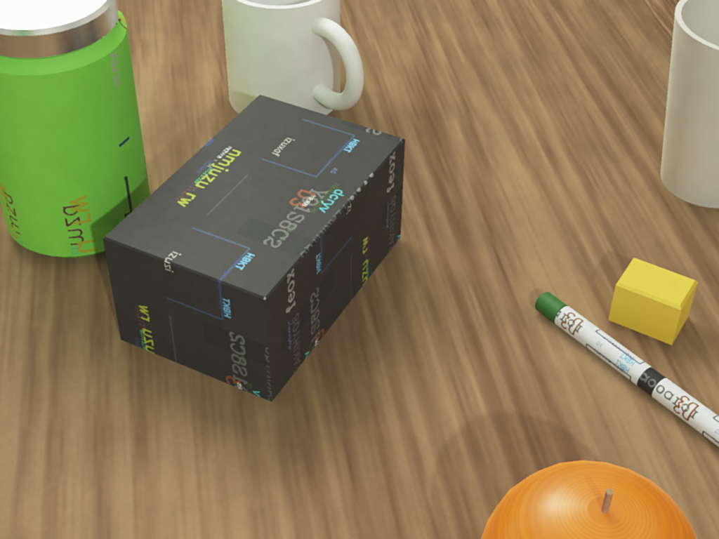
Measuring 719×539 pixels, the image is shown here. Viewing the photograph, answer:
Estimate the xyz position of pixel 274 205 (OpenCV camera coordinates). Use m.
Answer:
(-0.038, -0.029, 0.515)

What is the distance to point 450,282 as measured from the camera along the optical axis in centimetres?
57.3

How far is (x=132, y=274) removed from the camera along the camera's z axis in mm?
503

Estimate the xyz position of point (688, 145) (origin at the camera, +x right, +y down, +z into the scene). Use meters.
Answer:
(0.173, -0.065, 0.601)

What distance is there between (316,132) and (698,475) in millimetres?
238

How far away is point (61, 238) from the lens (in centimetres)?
56.8

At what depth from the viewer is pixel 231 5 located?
2.088 feet

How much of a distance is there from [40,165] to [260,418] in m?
0.160

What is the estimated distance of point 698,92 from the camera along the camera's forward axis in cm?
57.6

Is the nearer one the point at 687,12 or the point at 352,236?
the point at 352,236

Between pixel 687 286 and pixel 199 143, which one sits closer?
pixel 687 286

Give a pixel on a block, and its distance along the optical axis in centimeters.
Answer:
(652, 300), 53.0 centimeters

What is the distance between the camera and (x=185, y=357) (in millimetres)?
522

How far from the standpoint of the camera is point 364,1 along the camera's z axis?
31.13 inches

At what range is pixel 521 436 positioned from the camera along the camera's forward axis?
49.8cm

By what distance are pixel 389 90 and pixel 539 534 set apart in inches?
15.15

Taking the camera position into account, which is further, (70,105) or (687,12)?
(687,12)

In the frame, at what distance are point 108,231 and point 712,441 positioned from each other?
0.999 feet
